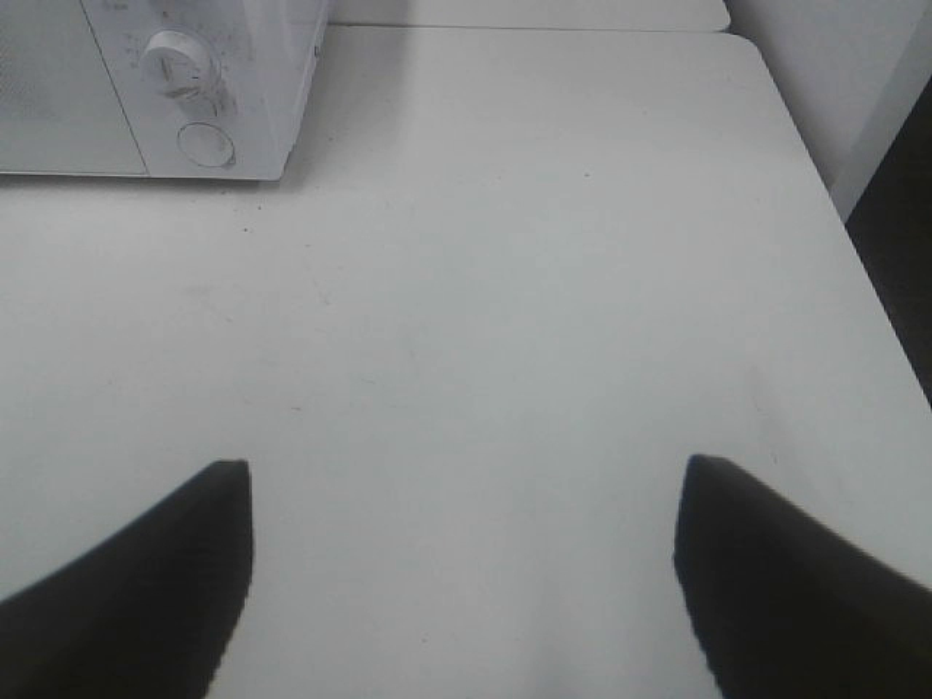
Operator: How far should I advance the hand so its fingertips are level with the round button at x=206, y=144?
Robot: 404 millimetres.
Operator: Distance from the end of the fingers to the microwave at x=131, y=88, please.
Robot: 436 millimetres.
Operator: By how much, and which way, is the round button at x=206, y=144 off to the side of the gripper?
Robot: Left: 166 millimetres.
